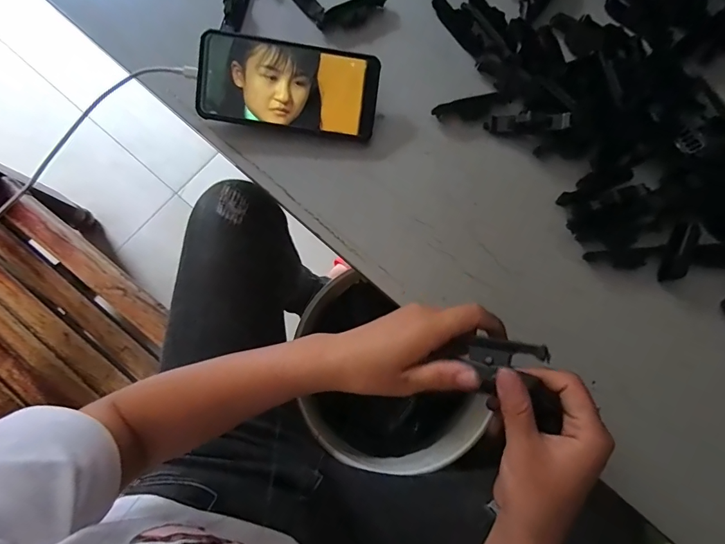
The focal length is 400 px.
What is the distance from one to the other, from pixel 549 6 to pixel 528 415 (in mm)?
428

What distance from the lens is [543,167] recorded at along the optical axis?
39.0 cm

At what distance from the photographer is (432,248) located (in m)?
0.386

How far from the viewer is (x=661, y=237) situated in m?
0.379

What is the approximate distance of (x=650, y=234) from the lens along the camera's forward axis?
14.91 inches

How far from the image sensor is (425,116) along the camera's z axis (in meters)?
0.407

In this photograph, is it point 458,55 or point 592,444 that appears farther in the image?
point 458,55

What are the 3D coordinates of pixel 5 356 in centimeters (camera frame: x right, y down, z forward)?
(-55.5, 13.1, 63.5)

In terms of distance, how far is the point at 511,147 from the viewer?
39.6 centimetres

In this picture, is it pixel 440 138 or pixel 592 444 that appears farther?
pixel 440 138

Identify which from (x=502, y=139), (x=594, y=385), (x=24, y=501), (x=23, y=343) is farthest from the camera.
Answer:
(x=23, y=343)

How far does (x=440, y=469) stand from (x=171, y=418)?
371mm

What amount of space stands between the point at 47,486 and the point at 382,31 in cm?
47.4

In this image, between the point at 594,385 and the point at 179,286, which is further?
the point at 179,286

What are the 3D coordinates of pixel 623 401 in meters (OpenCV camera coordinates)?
(0.240, 0.119, 0.361)

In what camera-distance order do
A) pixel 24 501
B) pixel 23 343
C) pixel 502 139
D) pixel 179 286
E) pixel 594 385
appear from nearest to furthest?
1. pixel 24 501
2. pixel 594 385
3. pixel 502 139
4. pixel 179 286
5. pixel 23 343

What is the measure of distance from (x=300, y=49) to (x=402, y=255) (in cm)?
21.9

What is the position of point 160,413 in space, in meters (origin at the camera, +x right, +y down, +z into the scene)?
(-0.155, 0.108, 0.311)

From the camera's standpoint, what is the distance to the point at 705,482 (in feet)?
1.169

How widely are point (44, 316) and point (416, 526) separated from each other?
0.623m

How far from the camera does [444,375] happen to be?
26.4 cm

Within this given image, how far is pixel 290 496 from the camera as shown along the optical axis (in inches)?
16.85

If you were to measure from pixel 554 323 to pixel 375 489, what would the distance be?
0.903 feet
